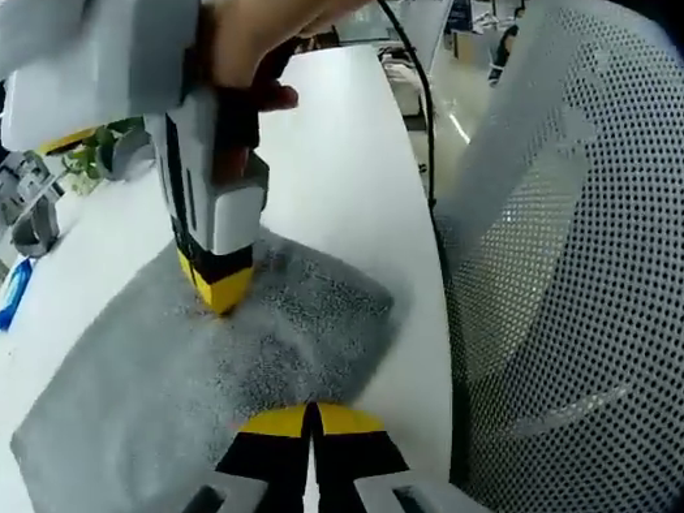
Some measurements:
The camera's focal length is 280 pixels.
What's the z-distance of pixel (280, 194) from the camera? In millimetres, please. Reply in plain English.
The z-distance from the camera to pixel (280, 194) is 245 mm.
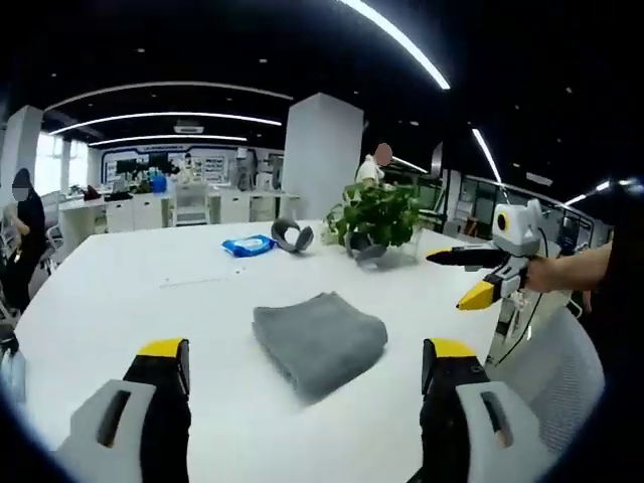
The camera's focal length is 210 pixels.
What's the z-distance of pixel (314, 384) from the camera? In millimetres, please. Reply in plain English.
The z-distance from the camera to pixel (314, 384) is 233 mm.
